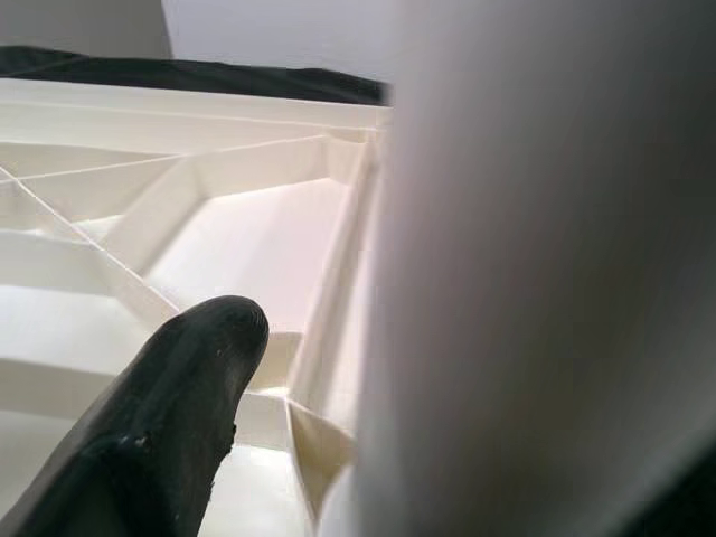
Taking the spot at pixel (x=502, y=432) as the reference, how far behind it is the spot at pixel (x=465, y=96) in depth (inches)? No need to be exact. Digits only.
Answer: 1
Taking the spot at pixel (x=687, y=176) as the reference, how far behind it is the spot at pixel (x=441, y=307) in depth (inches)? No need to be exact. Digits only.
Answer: 1
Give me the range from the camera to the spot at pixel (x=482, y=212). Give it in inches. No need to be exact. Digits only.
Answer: 3
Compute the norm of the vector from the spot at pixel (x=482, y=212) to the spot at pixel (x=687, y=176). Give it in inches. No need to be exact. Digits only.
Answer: 1
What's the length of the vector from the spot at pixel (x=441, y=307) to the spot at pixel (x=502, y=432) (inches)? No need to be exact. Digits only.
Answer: 1
